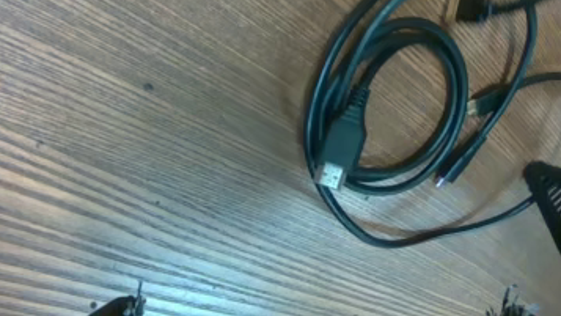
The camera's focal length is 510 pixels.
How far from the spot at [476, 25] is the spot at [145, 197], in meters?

0.205

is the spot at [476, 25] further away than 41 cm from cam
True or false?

false

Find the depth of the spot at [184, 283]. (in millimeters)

274

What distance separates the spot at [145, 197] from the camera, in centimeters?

24.1

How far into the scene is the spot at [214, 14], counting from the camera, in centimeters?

21.6

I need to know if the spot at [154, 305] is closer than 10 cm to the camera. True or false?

false

